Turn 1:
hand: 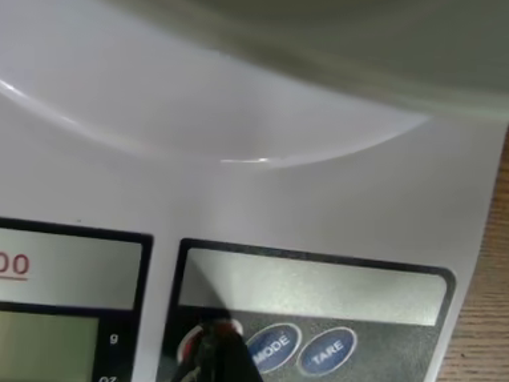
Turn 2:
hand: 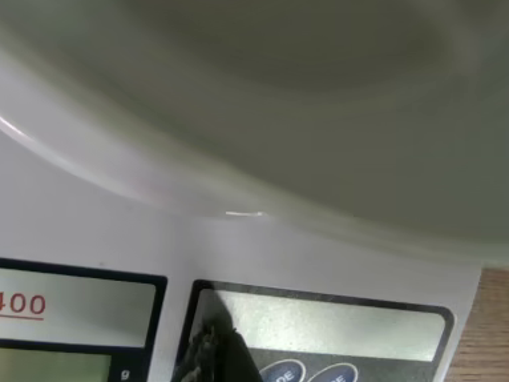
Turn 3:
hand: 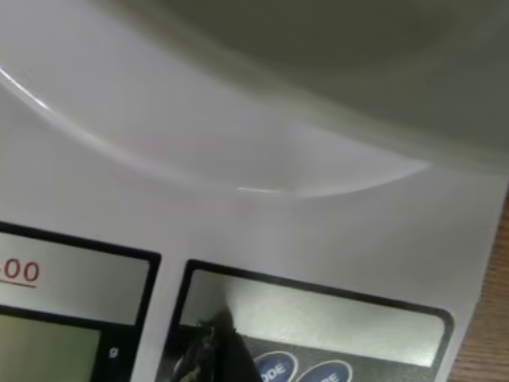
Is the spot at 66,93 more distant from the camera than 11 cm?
No.
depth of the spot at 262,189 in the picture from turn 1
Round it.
Approx. 9 cm.
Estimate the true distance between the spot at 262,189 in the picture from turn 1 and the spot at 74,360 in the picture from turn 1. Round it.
Approx. 5 cm.
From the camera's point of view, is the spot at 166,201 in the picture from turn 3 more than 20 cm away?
No.
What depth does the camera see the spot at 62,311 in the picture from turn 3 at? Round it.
Approx. 9 cm.
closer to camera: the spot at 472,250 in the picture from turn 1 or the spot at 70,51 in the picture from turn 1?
The spot at 70,51 in the picture from turn 1.
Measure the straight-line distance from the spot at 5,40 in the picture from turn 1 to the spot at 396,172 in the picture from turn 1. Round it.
Approx. 8 cm.
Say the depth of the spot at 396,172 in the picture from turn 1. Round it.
Approx. 10 cm.
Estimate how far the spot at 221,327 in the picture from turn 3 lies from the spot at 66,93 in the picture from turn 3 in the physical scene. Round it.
Approx. 6 cm.
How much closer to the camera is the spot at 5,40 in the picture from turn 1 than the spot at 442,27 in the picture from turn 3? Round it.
3 cm.
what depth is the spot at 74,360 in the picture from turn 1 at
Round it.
Approx. 9 cm.
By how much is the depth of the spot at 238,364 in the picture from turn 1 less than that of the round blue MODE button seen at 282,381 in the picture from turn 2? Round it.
3 cm.
